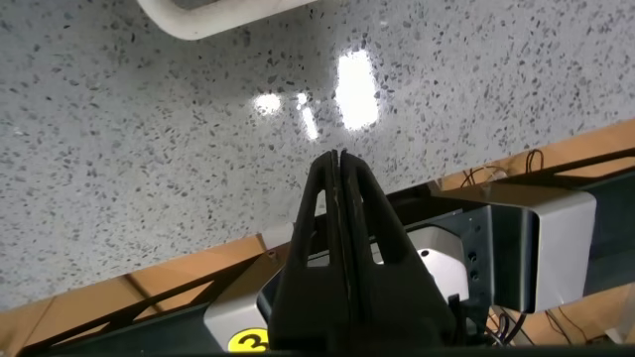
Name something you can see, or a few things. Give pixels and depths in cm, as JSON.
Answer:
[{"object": "silver-grey metal housing", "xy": [541, 247], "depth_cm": 29.3}, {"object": "speckled grey stone-like countertop", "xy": [149, 149], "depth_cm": 17.3}]

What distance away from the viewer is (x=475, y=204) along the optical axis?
0.994ft

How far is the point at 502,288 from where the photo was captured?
1.113 ft

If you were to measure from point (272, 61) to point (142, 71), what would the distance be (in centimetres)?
6.2

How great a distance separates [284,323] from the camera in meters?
0.068

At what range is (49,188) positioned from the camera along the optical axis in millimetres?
178

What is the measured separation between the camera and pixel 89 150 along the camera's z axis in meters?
0.169

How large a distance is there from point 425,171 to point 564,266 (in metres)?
0.220

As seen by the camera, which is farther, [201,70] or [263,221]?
[263,221]

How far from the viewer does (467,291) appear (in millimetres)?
335

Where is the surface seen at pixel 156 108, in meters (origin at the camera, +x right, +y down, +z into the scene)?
(-0.079, -0.035, 0.162)

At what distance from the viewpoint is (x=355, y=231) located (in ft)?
0.288

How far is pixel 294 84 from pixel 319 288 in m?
0.117

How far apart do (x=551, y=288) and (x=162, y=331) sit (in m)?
0.383

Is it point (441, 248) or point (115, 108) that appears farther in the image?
point (441, 248)

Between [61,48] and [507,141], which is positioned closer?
[61,48]

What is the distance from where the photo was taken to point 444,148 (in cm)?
19.8

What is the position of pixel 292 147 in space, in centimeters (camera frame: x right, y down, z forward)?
(-1.1, -1.7, 18.4)
